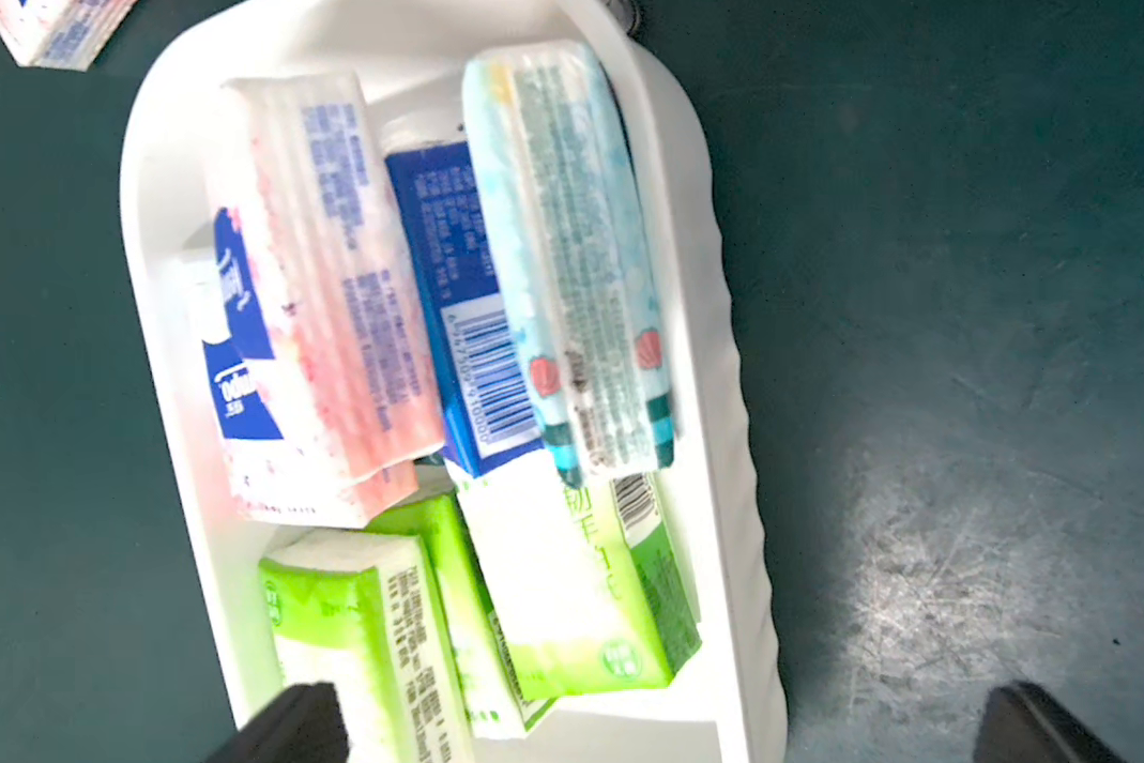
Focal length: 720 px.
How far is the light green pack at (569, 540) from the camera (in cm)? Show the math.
Actual span ≈ 6.6 cm
Endpoints: (545, 456), (614, 690)
Span in the image = √((614 − 545)² + (690 − 456)²) = 244 px
Distance from the camera = focal length × actual span / span in the image = 720 × 6.6 / 244 = 19.5 cm
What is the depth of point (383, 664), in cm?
20.2
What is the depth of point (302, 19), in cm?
17.2
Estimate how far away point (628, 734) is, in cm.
24.2
